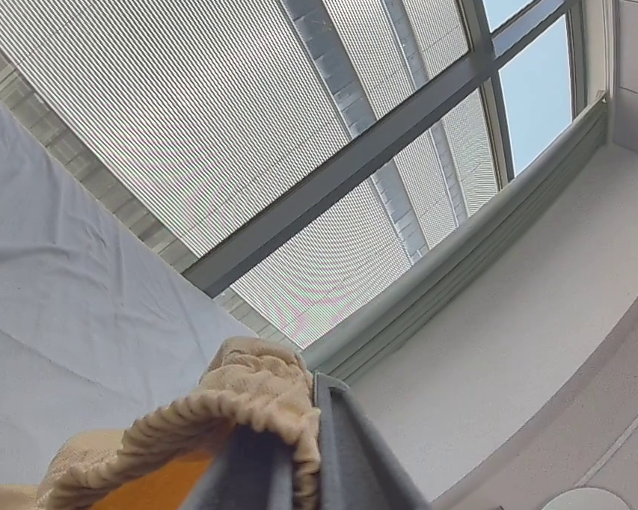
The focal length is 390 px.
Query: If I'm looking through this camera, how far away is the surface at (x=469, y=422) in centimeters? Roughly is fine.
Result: 189 centimeters.
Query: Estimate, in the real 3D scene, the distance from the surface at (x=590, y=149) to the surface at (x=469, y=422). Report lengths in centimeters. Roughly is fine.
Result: 194 centimeters.
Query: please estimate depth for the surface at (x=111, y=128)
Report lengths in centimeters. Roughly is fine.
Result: 107 centimeters.
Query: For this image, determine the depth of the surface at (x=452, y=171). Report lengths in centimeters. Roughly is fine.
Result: 191 centimeters.
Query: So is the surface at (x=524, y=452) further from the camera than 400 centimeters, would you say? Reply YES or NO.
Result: NO.
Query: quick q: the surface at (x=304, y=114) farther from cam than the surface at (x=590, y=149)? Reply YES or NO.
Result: NO.
